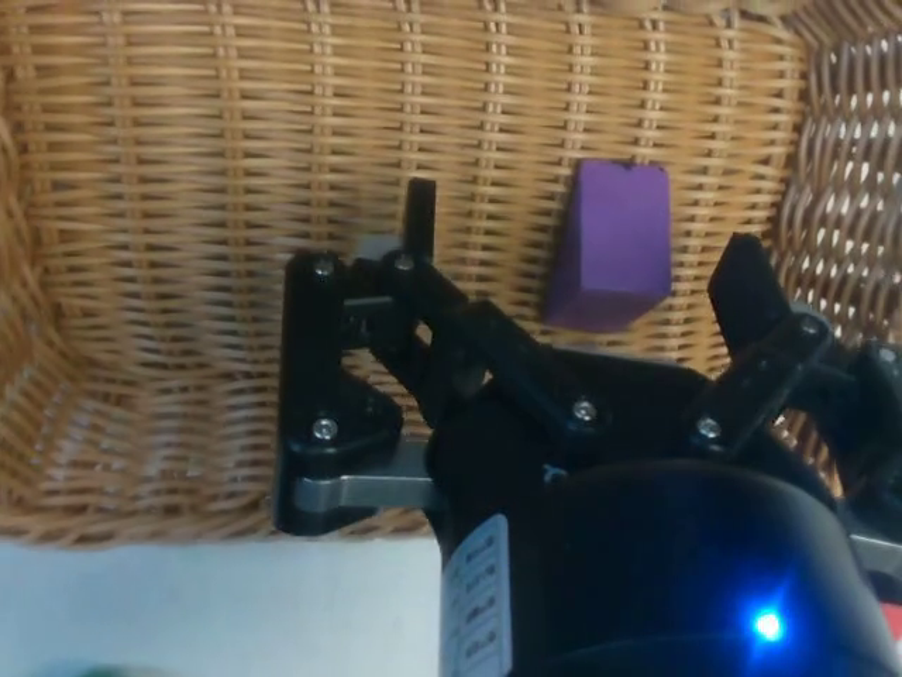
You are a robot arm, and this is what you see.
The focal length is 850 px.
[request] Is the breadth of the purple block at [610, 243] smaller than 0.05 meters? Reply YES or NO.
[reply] YES.
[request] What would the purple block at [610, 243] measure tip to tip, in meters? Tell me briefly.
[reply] Probably 0.058 meters.
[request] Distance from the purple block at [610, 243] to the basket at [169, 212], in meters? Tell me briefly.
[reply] They're about 0.138 meters apart.
